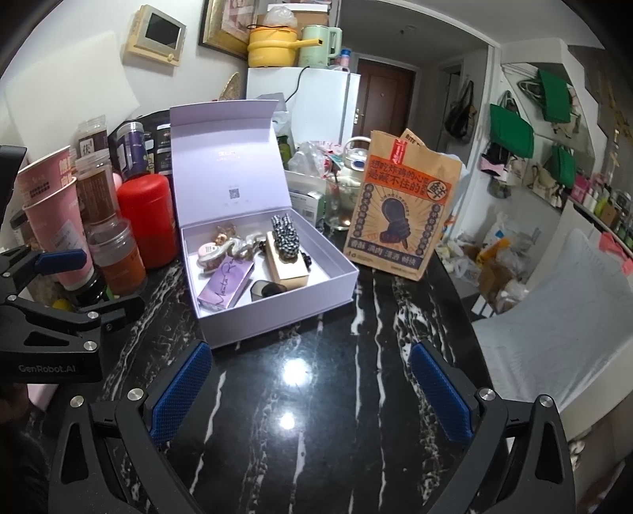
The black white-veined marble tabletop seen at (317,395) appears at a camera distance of twenty-four centimetres.
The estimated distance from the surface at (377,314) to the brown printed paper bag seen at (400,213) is seventeen centimetres.
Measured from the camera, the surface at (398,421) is twenty-two centimetres away.
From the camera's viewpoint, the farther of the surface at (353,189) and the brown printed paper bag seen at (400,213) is the surface at (353,189).
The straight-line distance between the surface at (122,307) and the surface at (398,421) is twenty-eight centimetres.
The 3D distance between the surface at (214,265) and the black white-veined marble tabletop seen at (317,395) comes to twenty-five centimetres.
